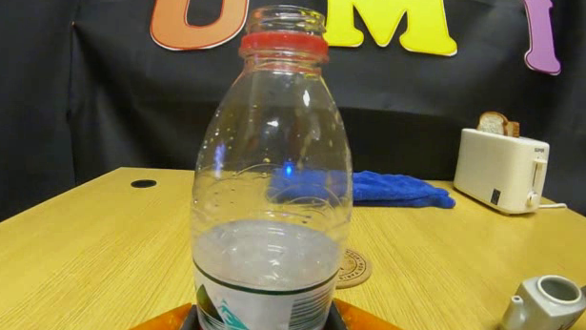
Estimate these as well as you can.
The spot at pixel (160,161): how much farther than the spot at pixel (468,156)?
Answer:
14.7 cm.
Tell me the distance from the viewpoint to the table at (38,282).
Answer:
18.9 cm.
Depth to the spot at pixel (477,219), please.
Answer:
42.8 cm.
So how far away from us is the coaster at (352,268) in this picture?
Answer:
28.6 cm.
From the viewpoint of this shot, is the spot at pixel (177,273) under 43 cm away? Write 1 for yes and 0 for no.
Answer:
1
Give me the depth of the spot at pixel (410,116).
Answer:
68.4 cm.
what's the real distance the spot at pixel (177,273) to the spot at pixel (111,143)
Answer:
59.2 cm.
